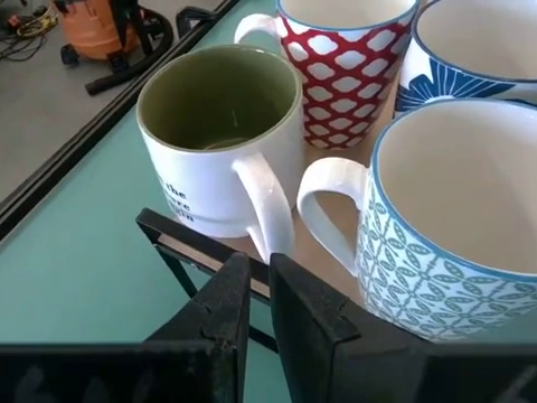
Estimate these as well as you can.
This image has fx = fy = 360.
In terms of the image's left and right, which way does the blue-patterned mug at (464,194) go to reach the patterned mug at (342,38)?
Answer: Left.
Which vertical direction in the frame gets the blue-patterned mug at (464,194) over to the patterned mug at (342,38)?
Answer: Up.
